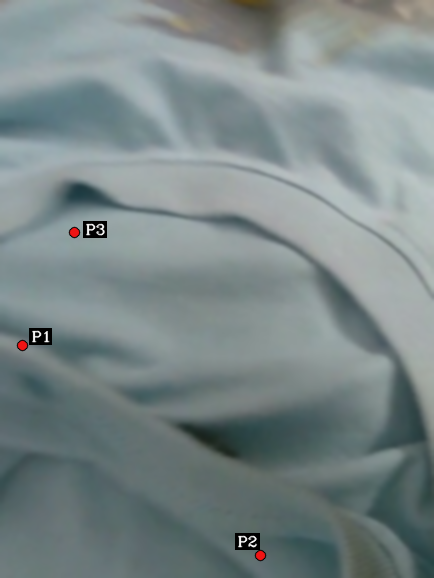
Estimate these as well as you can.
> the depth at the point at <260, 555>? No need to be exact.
~13 cm
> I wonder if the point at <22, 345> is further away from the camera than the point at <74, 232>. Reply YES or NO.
NO
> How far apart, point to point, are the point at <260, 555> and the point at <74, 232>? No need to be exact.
~11 cm
